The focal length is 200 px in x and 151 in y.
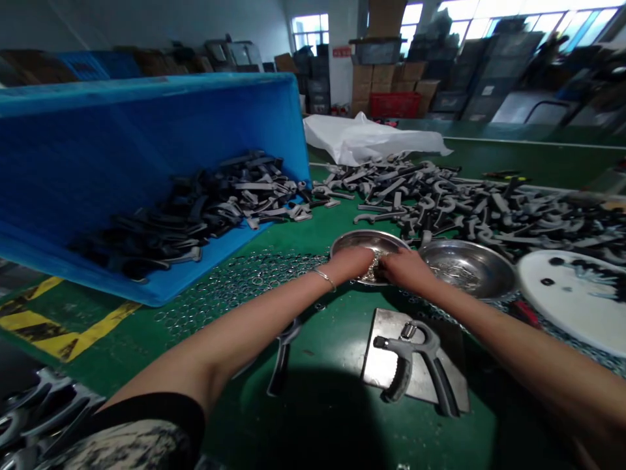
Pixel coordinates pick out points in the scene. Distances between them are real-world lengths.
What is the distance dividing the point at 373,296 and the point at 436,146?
2.949ft

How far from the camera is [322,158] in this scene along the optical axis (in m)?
1.193

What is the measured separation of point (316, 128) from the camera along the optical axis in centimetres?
94.3

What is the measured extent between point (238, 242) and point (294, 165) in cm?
37.0

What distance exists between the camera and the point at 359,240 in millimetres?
450

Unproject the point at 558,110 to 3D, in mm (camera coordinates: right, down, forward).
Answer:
(2041, -1380, 1568)

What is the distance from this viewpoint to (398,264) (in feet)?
1.182

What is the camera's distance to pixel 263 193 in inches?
25.19

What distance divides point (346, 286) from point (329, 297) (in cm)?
4.7

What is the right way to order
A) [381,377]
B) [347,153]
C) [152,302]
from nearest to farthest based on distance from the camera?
[381,377] < [152,302] < [347,153]

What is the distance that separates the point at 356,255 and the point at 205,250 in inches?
15.79

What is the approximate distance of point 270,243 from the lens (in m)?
0.575

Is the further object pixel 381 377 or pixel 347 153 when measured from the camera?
pixel 347 153

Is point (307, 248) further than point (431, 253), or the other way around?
point (307, 248)

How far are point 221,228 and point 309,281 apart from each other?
411 mm

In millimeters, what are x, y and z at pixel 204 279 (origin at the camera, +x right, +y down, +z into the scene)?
(-248, 140, 486)

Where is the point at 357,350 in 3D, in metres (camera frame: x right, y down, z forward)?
(0.076, 0.264, 0.327)

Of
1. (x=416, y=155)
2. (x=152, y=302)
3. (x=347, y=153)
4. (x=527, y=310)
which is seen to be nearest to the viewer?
(x=527, y=310)

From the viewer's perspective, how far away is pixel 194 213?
54.1 cm

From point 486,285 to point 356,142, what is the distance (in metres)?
0.722

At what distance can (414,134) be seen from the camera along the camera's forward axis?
0.863m

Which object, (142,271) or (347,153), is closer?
(142,271)

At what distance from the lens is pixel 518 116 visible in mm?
5492
